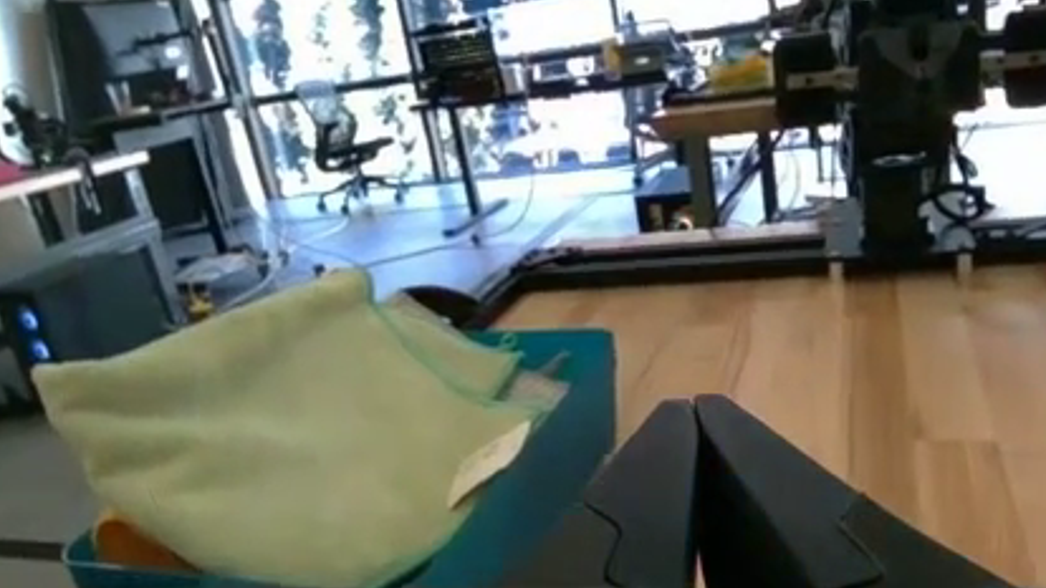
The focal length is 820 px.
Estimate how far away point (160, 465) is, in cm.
36.4
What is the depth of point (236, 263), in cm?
408.7
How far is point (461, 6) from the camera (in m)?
4.337
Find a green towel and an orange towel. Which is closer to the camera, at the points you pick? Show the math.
Green towel: at (279, 435), depth ≈ 40.5 cm
Orange towel: at (137, 548), depth ≈ 36.6 cm
Comparison: 36.6 < 40.5
Closer: orange towel
